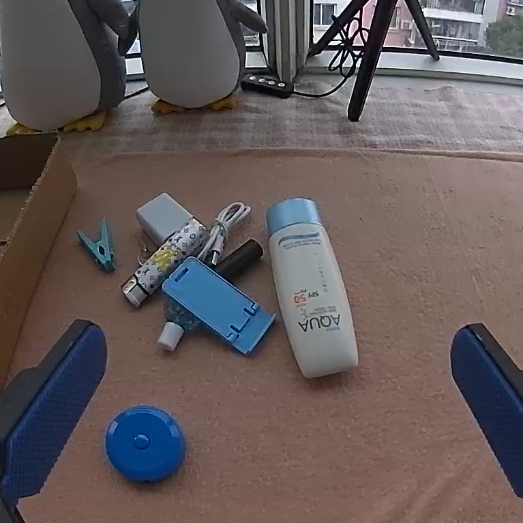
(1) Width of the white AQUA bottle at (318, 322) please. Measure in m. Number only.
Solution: 0.046
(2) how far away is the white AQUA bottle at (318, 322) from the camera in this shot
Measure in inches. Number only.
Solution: 10.5
